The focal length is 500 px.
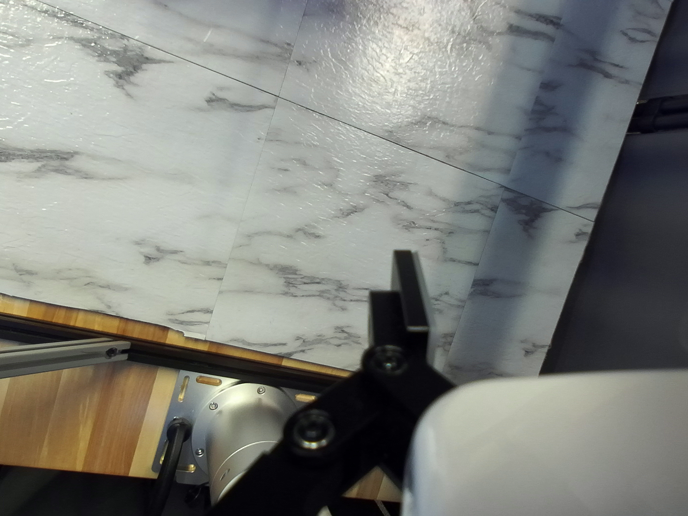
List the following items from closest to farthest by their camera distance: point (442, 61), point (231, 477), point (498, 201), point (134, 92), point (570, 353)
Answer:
point (231, 477) < point (134, 92) < point (442, 61) < point (498, 201) < point (570, 353)

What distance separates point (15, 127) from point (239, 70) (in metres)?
0.218

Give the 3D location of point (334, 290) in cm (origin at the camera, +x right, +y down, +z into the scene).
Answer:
(-1.2, 3.8, 59.6)

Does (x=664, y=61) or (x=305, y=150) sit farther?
(x=664, y=61)

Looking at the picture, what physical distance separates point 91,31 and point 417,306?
19.49 inches

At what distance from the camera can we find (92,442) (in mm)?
545

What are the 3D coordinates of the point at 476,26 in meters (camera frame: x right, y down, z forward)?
(0.157, -0.274, 0.596)

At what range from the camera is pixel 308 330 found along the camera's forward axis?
59.5 centimetres

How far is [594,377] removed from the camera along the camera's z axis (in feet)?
0.263

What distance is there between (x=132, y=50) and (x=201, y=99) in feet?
0.250

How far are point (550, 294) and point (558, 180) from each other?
0.155 meters

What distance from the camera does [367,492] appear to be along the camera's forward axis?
0.666 m

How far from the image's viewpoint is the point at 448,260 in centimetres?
63.7

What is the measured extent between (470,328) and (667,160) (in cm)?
32.9

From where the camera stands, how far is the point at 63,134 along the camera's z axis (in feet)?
1.589

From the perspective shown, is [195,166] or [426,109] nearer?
[195,166]

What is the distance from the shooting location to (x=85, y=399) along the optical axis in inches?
21.11

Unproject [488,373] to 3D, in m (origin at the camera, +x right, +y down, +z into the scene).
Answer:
(0.196, 0.157, 0.685)

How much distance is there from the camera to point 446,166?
615mm

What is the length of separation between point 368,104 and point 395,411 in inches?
20.36

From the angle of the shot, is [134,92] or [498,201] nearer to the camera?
[134,92]

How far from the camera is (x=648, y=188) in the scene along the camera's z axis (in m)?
0.661

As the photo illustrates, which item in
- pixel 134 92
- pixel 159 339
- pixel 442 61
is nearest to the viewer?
pixel 134 92
